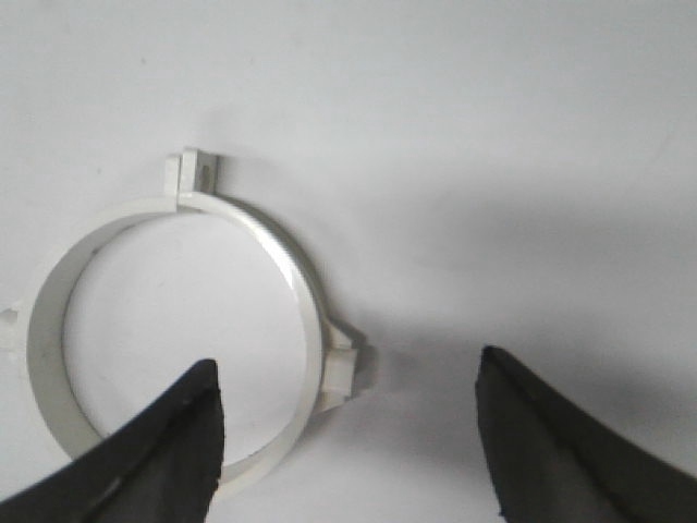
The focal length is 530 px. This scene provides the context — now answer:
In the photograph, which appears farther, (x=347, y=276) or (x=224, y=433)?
(x=347, y=276)

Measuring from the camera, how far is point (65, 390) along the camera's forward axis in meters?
0.215

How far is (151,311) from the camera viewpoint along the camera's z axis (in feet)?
0.700

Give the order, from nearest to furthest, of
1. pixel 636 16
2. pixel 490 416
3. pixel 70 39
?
pixel 490 416 → pixel 636 16 → pixel 70 39

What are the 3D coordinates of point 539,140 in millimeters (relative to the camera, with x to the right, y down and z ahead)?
(69, -39, 192)

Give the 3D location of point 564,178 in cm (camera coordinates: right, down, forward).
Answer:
(7.8, -2.5, 19.2)

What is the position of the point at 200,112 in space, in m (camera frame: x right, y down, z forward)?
(-0.055, -0.052, 0.206)

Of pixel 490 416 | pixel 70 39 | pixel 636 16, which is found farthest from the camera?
pixel 70 39

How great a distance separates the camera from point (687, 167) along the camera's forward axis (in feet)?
0.614

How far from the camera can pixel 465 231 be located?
19.8 centimetres

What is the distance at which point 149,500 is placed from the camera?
2.96 inches

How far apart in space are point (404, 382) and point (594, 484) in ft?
0.457

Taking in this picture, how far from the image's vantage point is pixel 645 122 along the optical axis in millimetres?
188

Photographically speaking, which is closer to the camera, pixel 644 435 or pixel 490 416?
pixel 490 416

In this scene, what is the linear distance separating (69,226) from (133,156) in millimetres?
39

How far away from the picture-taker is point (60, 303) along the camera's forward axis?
0.692 ft

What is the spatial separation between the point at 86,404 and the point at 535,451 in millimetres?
190

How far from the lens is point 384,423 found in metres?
0.206

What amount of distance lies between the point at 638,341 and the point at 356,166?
119 mm

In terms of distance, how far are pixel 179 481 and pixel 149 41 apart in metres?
0.174

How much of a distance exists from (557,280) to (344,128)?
0.314 feet

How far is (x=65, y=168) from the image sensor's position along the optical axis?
21.5cm

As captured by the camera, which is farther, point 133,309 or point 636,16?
point 133,309
